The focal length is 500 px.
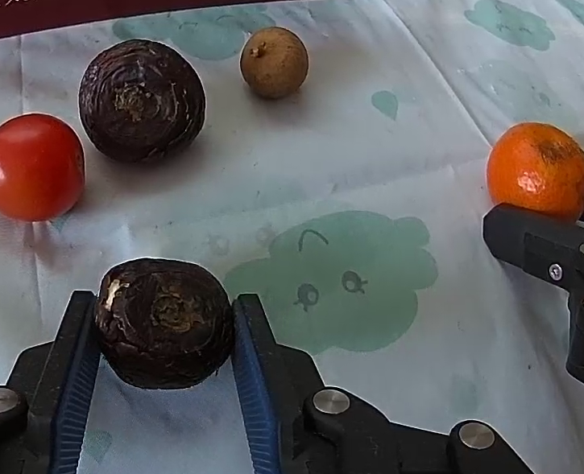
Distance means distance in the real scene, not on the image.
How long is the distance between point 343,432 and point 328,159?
0.352 feet

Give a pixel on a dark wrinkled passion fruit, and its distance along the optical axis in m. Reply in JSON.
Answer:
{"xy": [164, 333], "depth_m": 0.105}

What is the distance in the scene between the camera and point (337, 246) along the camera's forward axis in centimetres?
15.3

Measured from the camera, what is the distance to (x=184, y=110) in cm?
14.1

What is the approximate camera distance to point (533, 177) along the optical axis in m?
0.152

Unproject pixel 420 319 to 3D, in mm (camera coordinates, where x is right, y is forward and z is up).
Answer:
(40, 148, -26)

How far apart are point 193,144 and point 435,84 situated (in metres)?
0.111

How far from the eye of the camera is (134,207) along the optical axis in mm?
142

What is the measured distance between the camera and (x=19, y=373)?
0.081 metres

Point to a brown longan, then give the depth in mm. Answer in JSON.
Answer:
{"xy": [273, 61], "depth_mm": 159}

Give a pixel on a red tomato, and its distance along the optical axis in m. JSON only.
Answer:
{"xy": [29, 166], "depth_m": 0.114}

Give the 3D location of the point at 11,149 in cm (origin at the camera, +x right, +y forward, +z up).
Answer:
(-7.3, 11.3, 2.2)

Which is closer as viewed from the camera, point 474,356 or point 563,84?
point 474,356

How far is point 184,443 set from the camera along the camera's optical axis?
0.114m

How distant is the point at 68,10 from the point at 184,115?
0.081 m

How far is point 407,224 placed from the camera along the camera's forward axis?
16.3cm

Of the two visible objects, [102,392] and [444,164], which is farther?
[444,164]

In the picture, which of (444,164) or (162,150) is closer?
(162,150)

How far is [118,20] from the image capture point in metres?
0.181

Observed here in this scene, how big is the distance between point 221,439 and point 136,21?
161mm
